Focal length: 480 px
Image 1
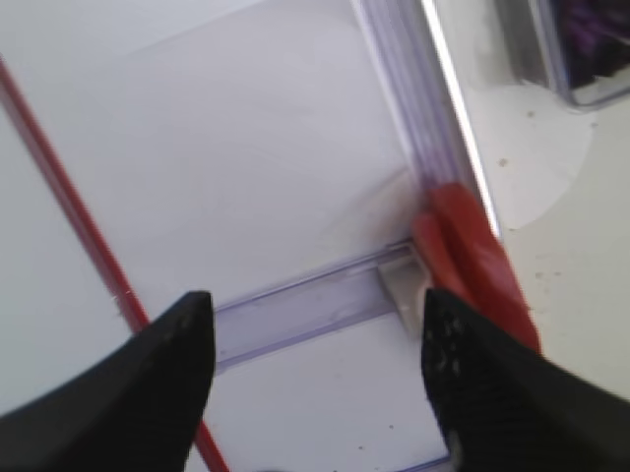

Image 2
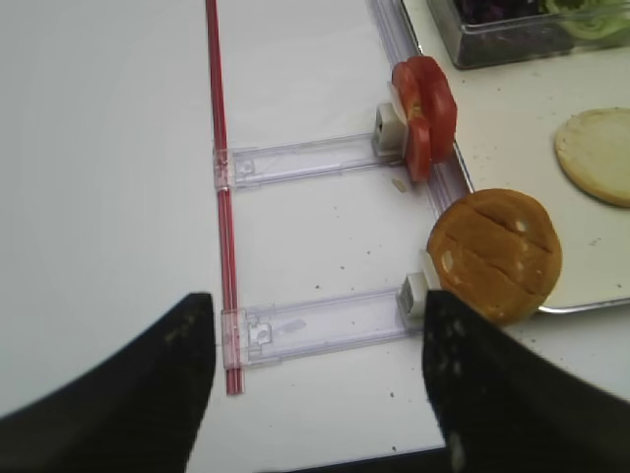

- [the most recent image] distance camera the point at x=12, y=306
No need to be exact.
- 34 cm.
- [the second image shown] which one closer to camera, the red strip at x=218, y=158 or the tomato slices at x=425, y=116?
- The tomato slices.
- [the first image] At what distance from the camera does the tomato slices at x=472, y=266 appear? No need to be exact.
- 18 cm.
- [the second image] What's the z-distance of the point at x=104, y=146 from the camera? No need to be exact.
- 41 cm.
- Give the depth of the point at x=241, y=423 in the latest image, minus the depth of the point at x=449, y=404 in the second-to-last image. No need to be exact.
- 20 cm.
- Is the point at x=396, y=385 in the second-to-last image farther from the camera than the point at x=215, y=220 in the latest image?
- No.
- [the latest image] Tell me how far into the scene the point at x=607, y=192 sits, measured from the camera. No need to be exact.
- 35 cm.
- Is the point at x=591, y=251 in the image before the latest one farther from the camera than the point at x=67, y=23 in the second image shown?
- No.
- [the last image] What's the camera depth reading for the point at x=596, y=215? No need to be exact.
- 36 cm.
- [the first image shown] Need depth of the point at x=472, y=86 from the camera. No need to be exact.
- 22 cm.
